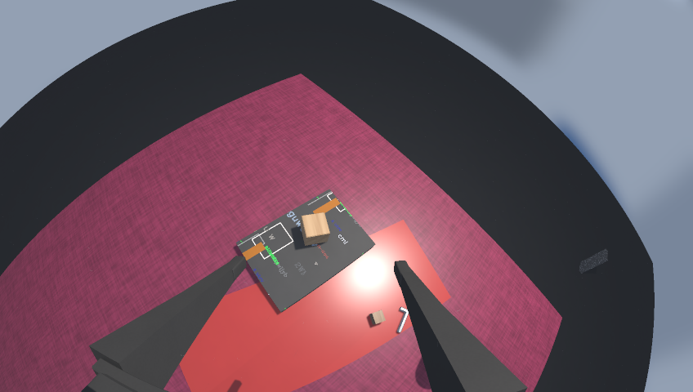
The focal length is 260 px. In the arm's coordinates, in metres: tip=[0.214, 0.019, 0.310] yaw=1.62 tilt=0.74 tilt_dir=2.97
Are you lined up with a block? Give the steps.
Block: at (377, 317)
Spot straight below the gripper: (301, 310)
Gap right in the image: about 0.134 m
Gap up in the image: about -0.009 m
Image right, in the arm's axes = (cos(yaw), sin(yaw)) = (cos(1.62), sin(1.62)) = (-0.049, 0.999)
Image up, in the arm's axes = (-sin(yaw), cos(yaw)) = (-0.999, -0.049)
Move = gap right * image right + gap up * image up = 0.134 * (-0.049, 0.999) + (-0.009) * (-0.999, -0.049) = (0.002, 0.134) m
Goal = tip + move = (0.214, 0.019) + (0.002, 0.134) = (0.216, 0.153) m
Length of the move = sqrt(0.002^2 + 0.134^2) = 0.134 m
Lined up (within 0.02 m)? 0.134 >= 0.02, so no
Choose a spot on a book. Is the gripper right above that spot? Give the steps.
Book: at (298, 261)
Spot straight below the gripper: (301, 310)
Gap right in the image: about -0.011 m
Gap up in the image: about 0.088 m
Image right, in the arm's axes = (cos(yaw), sin(yaw)) = (cos(1.62), sin(1.62)) = (-0.049, 0.999)
Image up, in the arm's axes = (-sin(yaw), cos(yaw)) = (-0.999, -0.049)
Move = gap right * image right + gap up * image up = -0.011 * (-0.049, 0.999) + 0.088 * (-0.999, -0.049) = (-0.087, -0.015) m
Goal = tip + move = (0.214, 0.019) + (-0.087, -0.015) = (0.127, 0.004) m
Length of the move = sqrt((-0.087)^2 + (-0.015)^2) = 0.088 m
Lined up (within 0.02 m)? 0.088 >= 0.02, so no
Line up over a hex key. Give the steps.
Hex key: at (403, 318)
Spot straight below the gripper: (301, 310)
Gap right in the image: about 0.189 m
Gap up in the image: about -0.011 m
Image right, in the arm's axes = (cos(yaw), sin(yaw)) = (cos(1.62), sin(1.62)) = (-0.049, 0.999)
Image up, in the arm's axes = (-sin(yaw), cos(yaw)) = (-0.999, -0.049)
Move = gap right * image right + gap up * image up = 0.189 * (-0.049, 0.999) + (-0.011) * (-0.999, -0.049) = (0.002, 0.189) m
Goal = tip + move = (0.214, 0.019) + (0.002, 0.189) = (0.216, 0.208) m
Length of the move = sqrt(0.002^2 + 0.189^2) = 0.189 m
Lined up to begin with (within 0.02 m)? 0.189 >= 0.02, so no
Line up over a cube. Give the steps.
Cube: at (315, 229)
Spot straight below the gripper: (301, 310)
Gap right in the image: about 0.012 m
Gap up in the image: about 0.137 m
Image right, in the arm's axes = (cos(yaw), sin(yaw)) = (cos(1.62), sin(1.62)) = (-0.049, 0.999)
Image up, in the arm's axes = (-sin(yaw), cos(yaw)) = (-0.999, -0.049)
Move = gap right * image right + gap up * image up = 0.012 * (-0.049, 0.999) + 0.137 * (-0.999, -0.049) = (-0.137, 0.005) m
Goal = tip + move = (0.214, 0.019) + (-0.137, 0.005) = (0.077, 0.024) m
Length of the move = sqrt((-0.137)^2 + 0.005^2) = 0.137 m
Lined up to begin with (within 0.02 m)? 0.137 >= 0.02, so no
